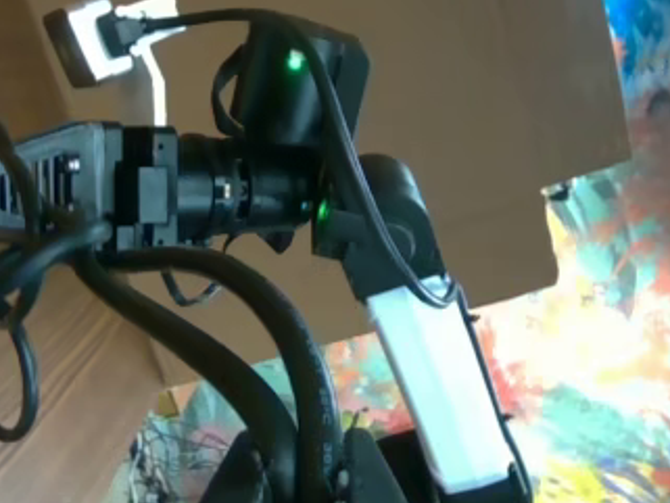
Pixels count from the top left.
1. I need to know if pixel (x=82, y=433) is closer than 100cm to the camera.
yes
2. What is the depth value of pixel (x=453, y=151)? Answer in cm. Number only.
99.7
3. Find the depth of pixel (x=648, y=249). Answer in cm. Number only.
254.2
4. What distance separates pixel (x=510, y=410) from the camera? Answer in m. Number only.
2.708
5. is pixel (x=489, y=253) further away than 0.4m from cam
yes
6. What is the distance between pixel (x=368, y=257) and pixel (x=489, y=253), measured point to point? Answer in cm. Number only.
68.2
